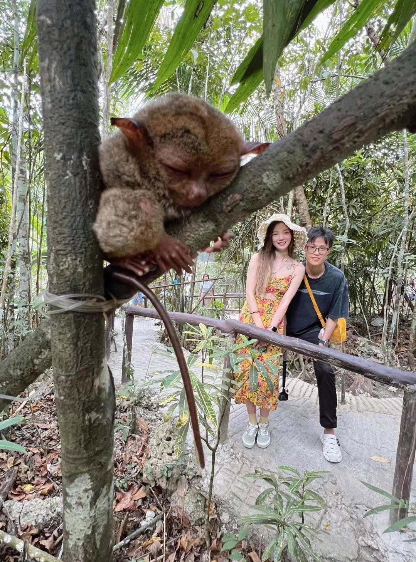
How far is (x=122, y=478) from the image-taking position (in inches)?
98.0

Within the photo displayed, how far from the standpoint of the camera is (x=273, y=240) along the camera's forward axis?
3.00 meters

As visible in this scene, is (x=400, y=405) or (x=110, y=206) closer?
(x=110, y=206)

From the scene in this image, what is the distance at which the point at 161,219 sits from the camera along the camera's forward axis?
93 centimetres

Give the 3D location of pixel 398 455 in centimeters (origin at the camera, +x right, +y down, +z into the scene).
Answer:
(132, 121, 212)

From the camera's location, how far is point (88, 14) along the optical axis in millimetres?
612

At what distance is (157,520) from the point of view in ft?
7.04

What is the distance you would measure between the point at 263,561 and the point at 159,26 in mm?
6666

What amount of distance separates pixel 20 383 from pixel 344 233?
5.86 m

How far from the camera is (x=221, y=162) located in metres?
1.11

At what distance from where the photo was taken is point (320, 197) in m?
6.01

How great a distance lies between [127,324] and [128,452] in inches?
65.5

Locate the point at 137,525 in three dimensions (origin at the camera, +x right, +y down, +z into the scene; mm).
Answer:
(-480, 1677, 2104)

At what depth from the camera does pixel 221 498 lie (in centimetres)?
233

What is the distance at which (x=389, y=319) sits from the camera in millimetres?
6875

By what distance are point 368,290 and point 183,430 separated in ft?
22.6

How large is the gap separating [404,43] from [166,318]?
473 centimetres

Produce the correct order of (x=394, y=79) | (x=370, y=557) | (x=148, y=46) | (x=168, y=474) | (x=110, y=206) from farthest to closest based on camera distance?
1. (x=148, y=46)
2. (x=168, y=474)
3. (x=370, y=557)
4. (x=110, y=206)
5. (x=394, y=79)

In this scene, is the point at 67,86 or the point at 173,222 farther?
the point at 173,222

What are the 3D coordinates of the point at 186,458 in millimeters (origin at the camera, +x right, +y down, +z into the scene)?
(-176, 1476, 2553)

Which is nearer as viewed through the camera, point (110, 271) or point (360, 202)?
point (110, 271)

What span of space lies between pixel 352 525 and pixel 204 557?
105 centimetres

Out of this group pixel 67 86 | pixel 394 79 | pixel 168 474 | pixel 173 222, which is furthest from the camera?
pixel 168 474
